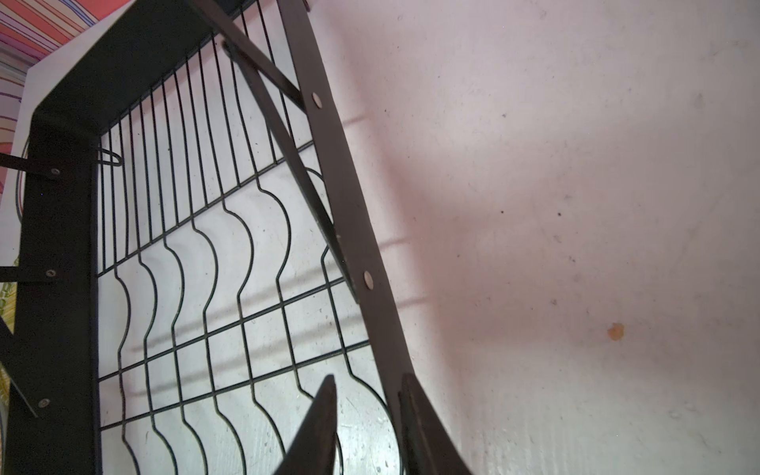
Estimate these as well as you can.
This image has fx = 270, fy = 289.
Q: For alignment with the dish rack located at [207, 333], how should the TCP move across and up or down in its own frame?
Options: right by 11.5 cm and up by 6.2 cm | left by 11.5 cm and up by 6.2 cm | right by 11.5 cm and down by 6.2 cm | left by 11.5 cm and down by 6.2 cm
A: left by 11.5 cm and down by 6.2 cm
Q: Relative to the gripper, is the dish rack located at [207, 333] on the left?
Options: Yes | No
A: Yes
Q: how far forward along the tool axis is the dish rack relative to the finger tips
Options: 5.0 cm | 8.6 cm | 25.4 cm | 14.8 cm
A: 8.6 cm
